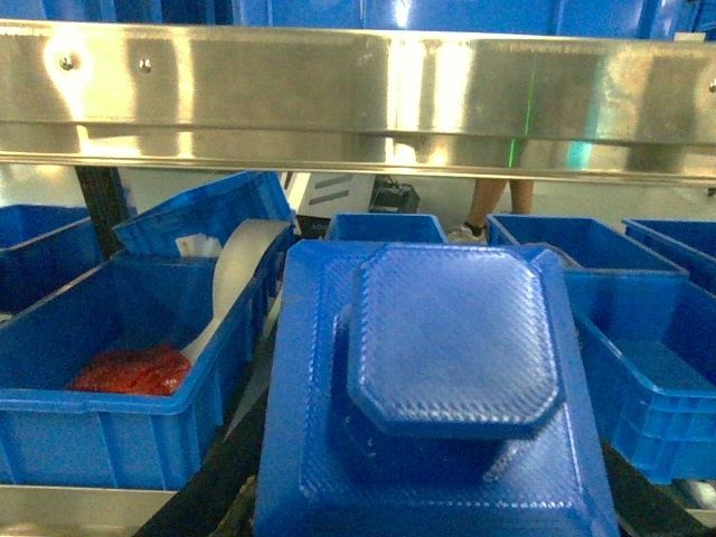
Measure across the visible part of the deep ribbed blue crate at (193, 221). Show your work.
Physical size ~ 41.5 cm
Opposite edges: (124, 245), (282, 191)
Size in the image = sqrt((282 - 124)**2 + (245 - 191)**2) = 167 px
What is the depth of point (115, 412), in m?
0.552
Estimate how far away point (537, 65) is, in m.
0.301
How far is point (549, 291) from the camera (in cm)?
6.5
